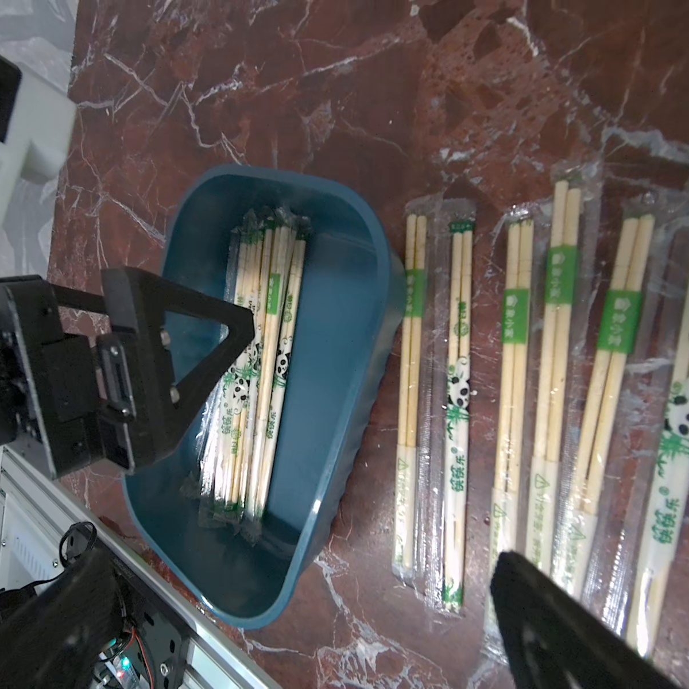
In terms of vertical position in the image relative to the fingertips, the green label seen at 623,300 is further up.
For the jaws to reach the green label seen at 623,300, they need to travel 5.8 inches right, 1.1 inches up and 4.1 inches forward.
